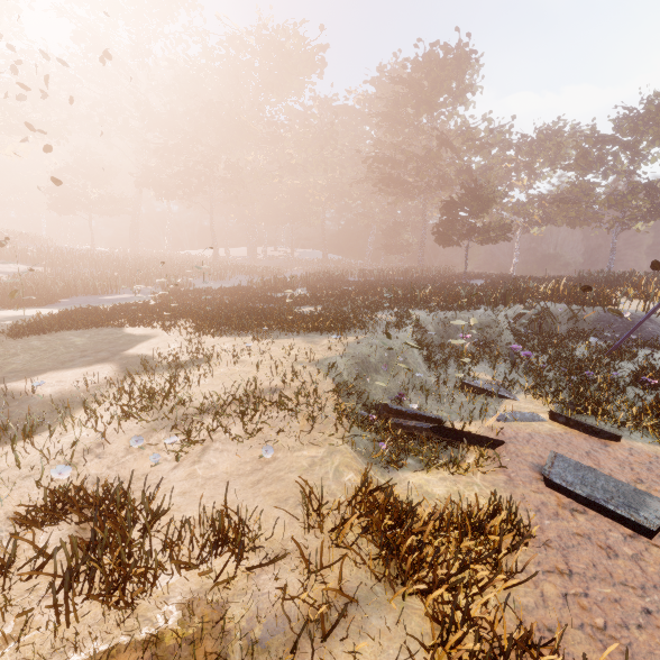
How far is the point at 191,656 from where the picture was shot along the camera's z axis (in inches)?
115

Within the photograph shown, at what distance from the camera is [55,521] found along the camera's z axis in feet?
15.4

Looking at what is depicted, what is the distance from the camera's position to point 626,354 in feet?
40.9

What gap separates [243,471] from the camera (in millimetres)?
5522

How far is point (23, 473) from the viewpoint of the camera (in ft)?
16.8

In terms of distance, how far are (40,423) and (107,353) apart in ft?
13.6

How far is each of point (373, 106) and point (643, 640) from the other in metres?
70.2

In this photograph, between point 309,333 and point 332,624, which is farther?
point 309,333

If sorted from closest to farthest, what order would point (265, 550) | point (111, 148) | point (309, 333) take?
point (265, 550) < point (309, 333) < point (111, 148)

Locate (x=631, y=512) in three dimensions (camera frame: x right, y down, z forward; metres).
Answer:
(3.96, 2.40, 4.80)

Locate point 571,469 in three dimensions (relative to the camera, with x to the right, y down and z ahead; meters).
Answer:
(3.87, 2.24, 5.83)

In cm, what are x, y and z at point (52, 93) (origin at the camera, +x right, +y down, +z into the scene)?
(-2947, -2506, 3737)

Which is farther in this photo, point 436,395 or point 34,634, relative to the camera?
point 436,395

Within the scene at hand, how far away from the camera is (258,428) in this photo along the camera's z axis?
624 centimetres

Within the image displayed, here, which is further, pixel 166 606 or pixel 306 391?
pixel 306 391

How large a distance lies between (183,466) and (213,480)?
687 mm

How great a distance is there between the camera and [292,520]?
14.5 ft

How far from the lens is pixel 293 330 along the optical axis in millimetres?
11190

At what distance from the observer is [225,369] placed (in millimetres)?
8588

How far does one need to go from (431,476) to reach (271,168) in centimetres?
7357

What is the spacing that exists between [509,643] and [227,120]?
5459 cm

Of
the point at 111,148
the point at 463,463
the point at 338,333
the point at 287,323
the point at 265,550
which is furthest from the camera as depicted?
the point at 111,148

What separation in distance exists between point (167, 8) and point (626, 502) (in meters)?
64.6
